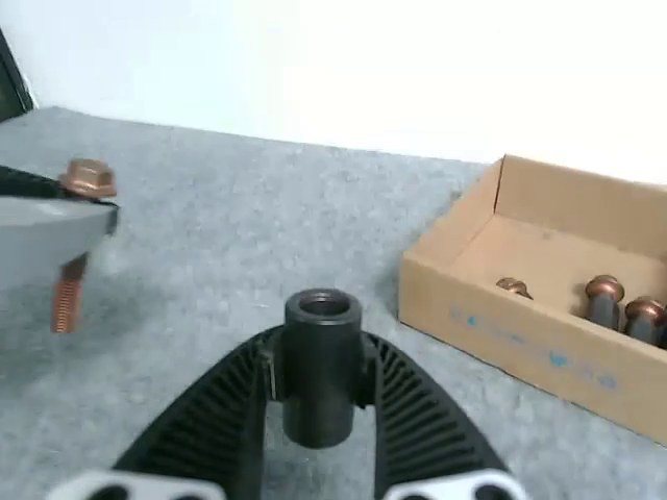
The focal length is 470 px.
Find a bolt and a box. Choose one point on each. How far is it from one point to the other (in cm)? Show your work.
Bolt: pixel (84, 179), depth: about 17.9 cm
Box: pixel (491, 317), depth: about 24.2 cm
Gap in the image plane: about 18.4 cm
Depth gap = 24.2 - 17.9 = 6.3 cm
Distance = sqrt(gap in the image plane^2 + depth gap^2) = sqrt(18.4^2 + 6.3^2) = 19.4 cm
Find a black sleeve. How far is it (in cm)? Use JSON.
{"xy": [322, 375], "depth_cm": 11.2}
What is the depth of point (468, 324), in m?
0.26
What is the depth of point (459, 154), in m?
0.47
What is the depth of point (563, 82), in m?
0.40
